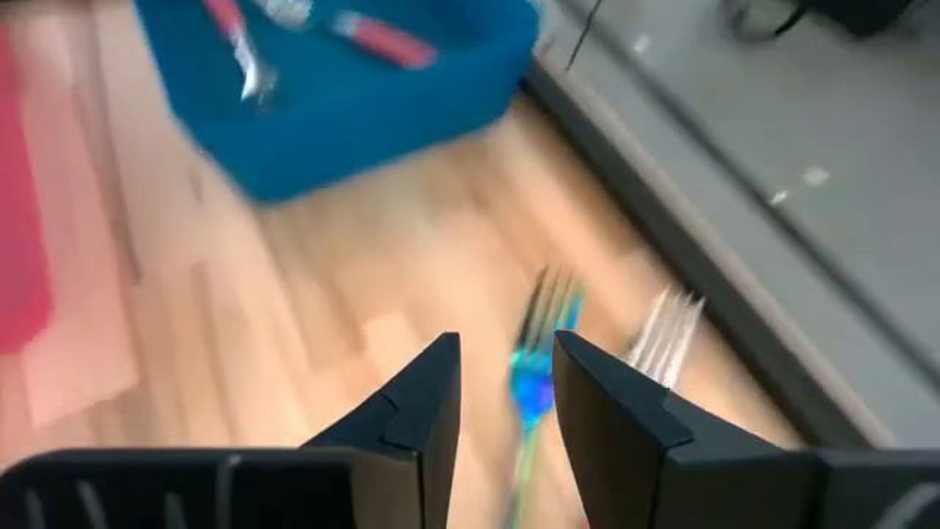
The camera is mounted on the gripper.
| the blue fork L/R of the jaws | Right |
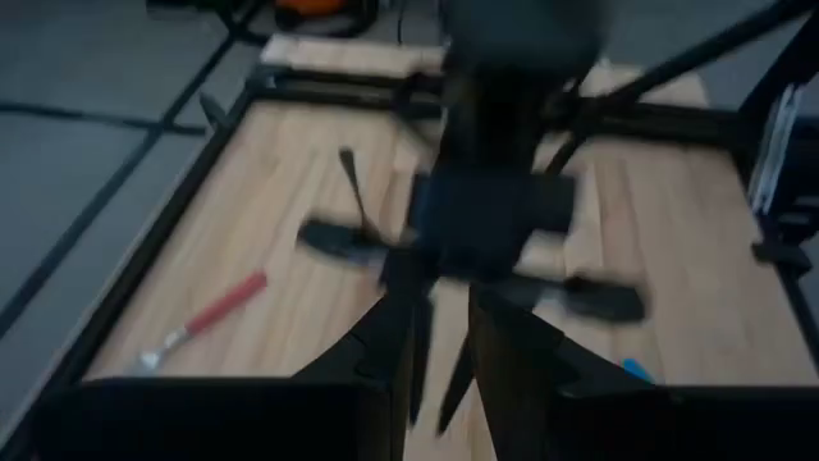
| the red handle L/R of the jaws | Left |
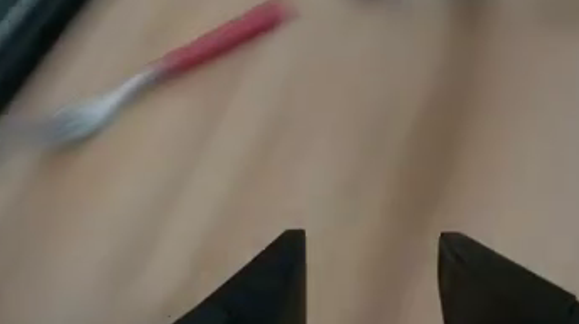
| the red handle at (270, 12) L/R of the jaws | Left |
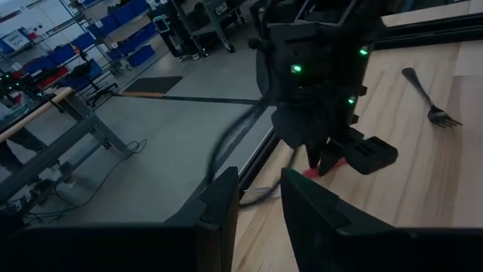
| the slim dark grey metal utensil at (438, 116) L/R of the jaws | Right |
